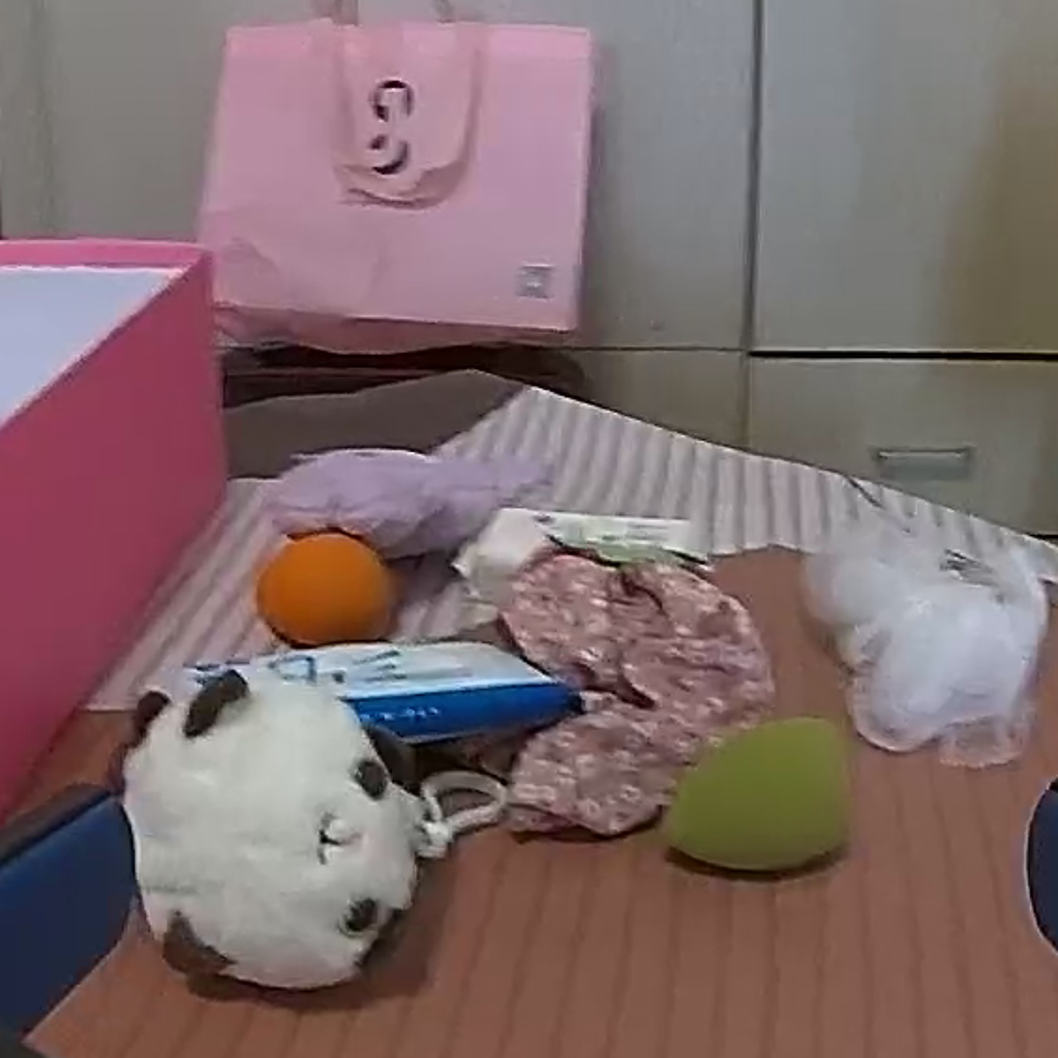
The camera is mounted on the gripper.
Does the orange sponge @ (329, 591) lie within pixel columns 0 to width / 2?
yes

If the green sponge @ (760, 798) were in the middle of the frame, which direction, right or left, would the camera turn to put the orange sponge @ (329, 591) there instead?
left

